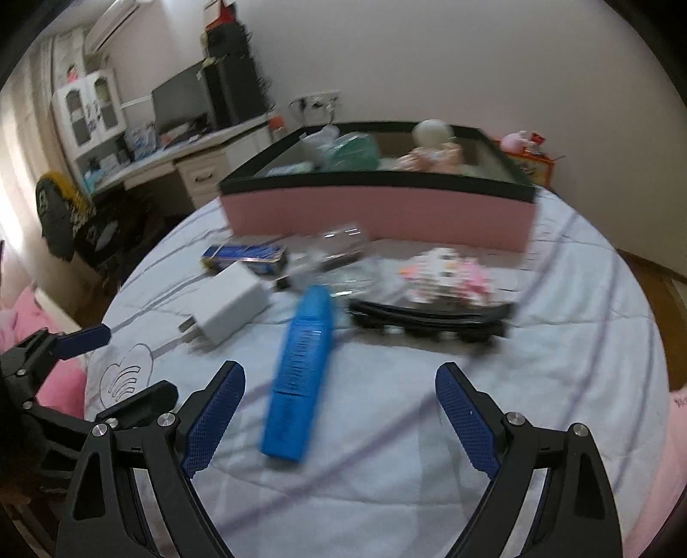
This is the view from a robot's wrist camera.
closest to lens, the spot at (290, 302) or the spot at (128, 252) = spot at (290, 302)
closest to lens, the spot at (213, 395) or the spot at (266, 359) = spot at (213, 395)
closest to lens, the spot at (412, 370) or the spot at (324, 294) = spot at (412, 370)
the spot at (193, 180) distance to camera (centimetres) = 98.8
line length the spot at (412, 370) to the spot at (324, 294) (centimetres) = 6.4
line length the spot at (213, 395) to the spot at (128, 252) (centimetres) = 186.9
